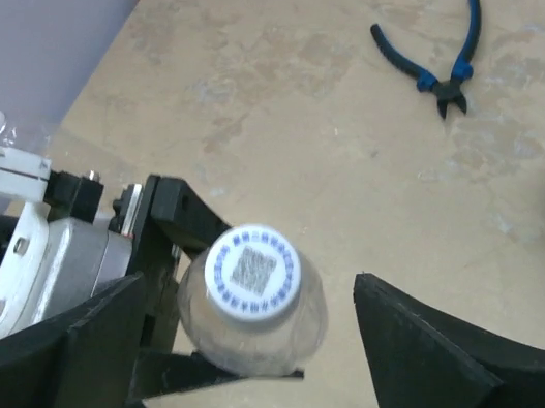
Lateral shift needed to align the end effector with the printed code at pixel (255, 265)? Report lengths in mm.
2 millimetres to the right
